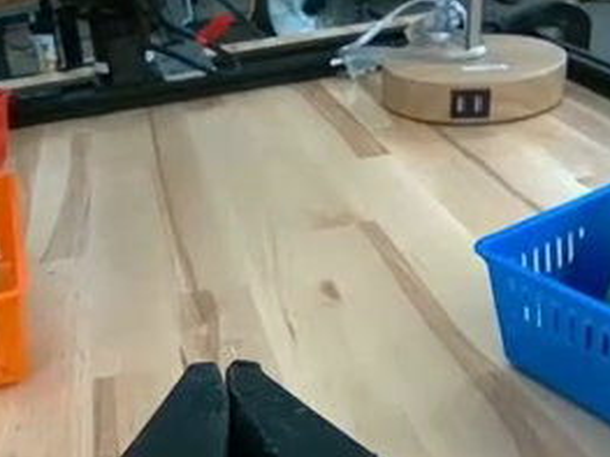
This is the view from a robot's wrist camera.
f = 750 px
Quick one: depth of the point at <172, 26> in cm? -> 74
Which sits in front relative to the camera, the point at <536, 441> or the point at <369, 358>? -> point at <536, 441>
At what distance from the camera does the point at <583, 242> appear in cm? -> 36
how much farther is the point at <567, 56> compared to the point at <221, 240>
Use cm. -> 17
Could you check if the point at <298, 337> is closer to the camera than 76 cm? (yes/no) -> yes
